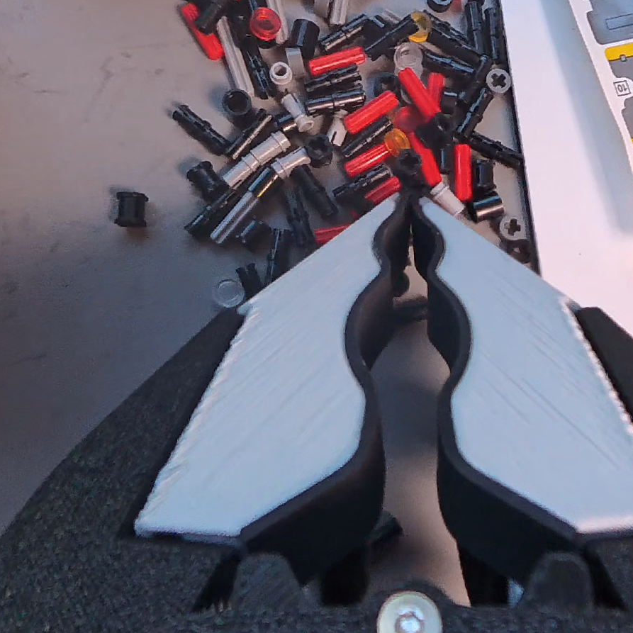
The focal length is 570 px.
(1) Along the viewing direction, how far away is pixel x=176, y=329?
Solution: 0.156 m
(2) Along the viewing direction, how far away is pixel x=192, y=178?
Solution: 0.152 m
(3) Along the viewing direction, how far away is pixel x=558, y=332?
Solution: 0.087 m
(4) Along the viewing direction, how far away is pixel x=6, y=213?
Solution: 0.159 m
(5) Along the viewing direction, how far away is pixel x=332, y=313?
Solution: 0.097 m
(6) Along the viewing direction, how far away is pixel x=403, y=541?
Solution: 0.151 m
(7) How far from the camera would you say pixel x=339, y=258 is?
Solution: 0.110 m
